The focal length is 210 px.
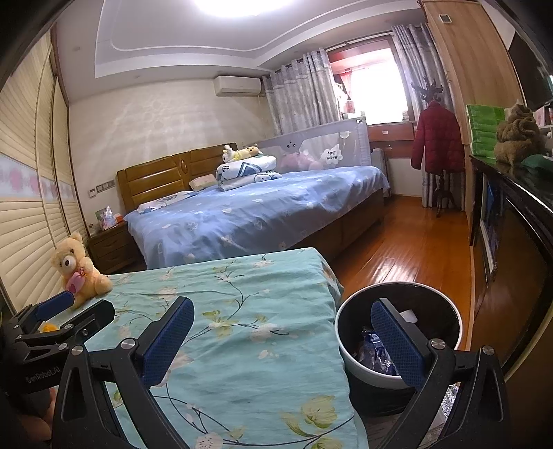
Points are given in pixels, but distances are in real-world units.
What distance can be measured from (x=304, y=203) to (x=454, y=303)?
34.93 inches

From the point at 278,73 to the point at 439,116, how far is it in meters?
2.410

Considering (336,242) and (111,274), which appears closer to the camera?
(336,242)

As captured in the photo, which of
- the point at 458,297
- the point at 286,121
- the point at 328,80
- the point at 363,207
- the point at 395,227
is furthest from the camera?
the point at 286,121

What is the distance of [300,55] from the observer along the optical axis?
220.5 cm

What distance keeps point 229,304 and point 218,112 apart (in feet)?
9.955

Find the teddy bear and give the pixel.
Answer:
(77, 268)

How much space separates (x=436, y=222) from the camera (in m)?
1.561

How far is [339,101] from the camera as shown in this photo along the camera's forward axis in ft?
7.727

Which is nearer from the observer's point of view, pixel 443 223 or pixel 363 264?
pixel 363 264

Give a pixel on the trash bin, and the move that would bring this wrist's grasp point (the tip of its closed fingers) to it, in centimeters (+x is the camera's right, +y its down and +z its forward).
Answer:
(352,317), offset (12.0, 9.9, 19.9)

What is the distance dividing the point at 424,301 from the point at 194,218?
0.758 m

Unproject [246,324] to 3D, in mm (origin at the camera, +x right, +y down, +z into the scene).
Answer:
(-51, 131, 299)

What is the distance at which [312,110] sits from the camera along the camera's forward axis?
252.3 cm

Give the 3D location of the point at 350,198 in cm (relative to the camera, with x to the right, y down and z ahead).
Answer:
(42.8, -24.1, 124.8)

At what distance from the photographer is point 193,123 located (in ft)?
7.786

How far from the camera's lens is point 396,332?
3.10 inches

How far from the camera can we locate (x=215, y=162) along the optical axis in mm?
2648

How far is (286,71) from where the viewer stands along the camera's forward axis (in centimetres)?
248.3
